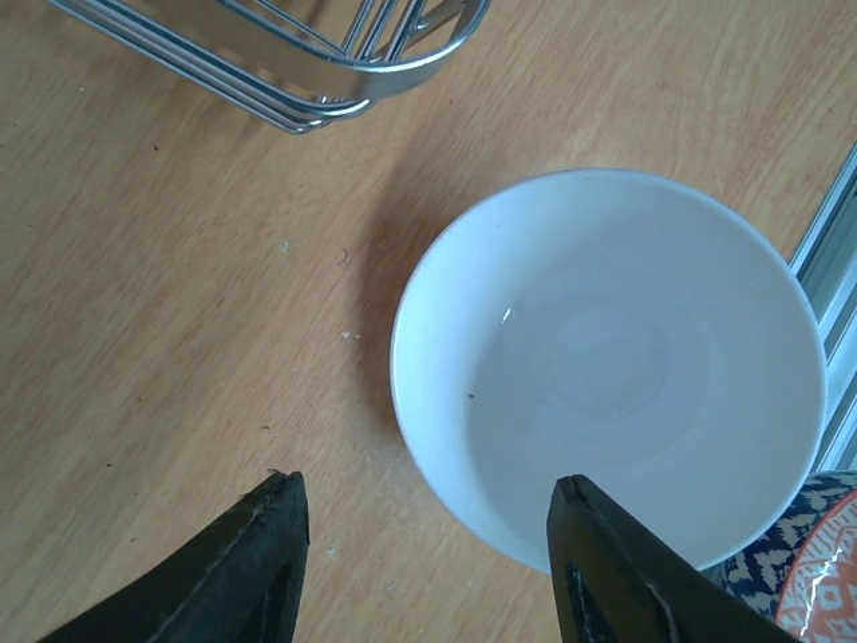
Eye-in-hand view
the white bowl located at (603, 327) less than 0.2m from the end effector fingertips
Yep
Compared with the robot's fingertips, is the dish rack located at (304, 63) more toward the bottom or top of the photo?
Top
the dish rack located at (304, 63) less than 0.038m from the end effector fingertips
Nope
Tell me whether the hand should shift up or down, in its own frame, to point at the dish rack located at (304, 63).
Up
